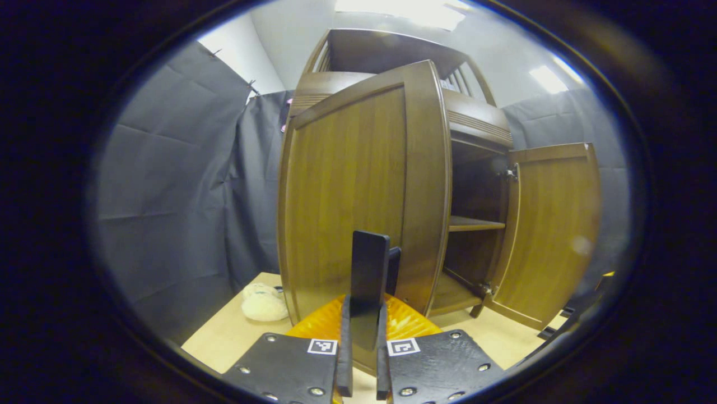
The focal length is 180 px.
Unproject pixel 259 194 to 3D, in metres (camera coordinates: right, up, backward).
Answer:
(-0.552, 0.064, -0.893)

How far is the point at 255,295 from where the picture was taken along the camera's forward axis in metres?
0.399

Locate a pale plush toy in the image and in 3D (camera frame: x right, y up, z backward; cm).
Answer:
(263, 306), at (-26.4, -31.8, -37.3)

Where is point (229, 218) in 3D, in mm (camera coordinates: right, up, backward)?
(-691, -82, -780)

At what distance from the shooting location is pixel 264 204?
897 millimetres

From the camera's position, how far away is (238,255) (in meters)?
0.771

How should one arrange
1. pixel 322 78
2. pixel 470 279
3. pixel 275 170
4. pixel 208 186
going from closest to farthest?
pixel 322 78 → pixel 470 279 → pixel 208 186 → pixel 275 170

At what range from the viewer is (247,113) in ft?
2.997

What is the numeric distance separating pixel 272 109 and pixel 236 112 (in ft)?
0.874

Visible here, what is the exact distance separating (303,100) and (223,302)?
104.9 cm

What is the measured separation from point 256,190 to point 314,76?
2.580 ft

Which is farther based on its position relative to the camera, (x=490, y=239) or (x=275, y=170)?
(x=275, y=170)

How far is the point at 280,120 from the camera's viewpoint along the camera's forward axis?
1.012 meters

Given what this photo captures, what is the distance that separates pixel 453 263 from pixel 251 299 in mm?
675

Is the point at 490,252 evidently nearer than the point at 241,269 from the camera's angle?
Yes

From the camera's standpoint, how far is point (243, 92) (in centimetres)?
88.2

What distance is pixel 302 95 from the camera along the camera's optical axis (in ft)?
1.001

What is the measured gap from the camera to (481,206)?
470 millimetres
